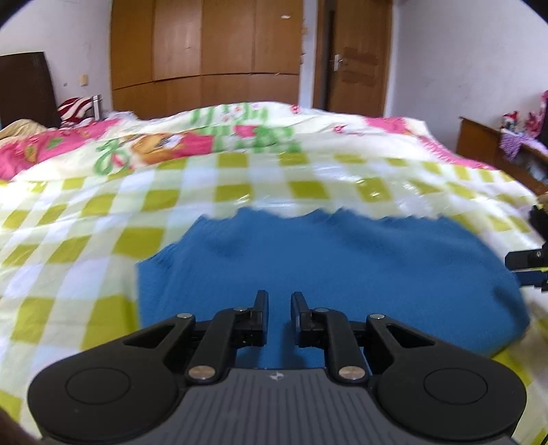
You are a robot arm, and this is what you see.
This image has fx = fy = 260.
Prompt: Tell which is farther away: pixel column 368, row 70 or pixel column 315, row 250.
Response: Pixel column 368, row 70

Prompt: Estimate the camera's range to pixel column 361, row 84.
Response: 2.29m

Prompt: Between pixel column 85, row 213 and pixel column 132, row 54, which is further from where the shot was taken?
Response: Pixel column 132, row 54

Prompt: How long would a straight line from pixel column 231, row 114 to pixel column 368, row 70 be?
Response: 2.28m

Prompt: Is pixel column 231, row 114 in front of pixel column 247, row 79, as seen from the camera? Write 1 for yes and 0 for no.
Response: 1

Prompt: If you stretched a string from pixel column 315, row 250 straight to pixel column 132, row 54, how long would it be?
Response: 2.35m

